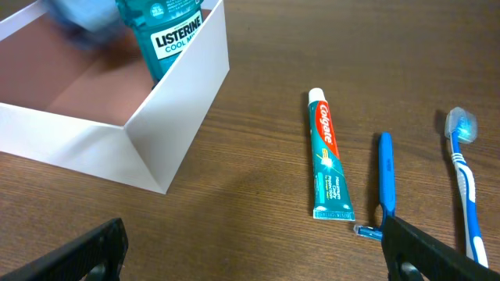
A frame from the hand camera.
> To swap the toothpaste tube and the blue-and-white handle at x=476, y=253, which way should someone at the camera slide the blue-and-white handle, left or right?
left
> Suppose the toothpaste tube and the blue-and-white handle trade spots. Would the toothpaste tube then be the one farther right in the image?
yes
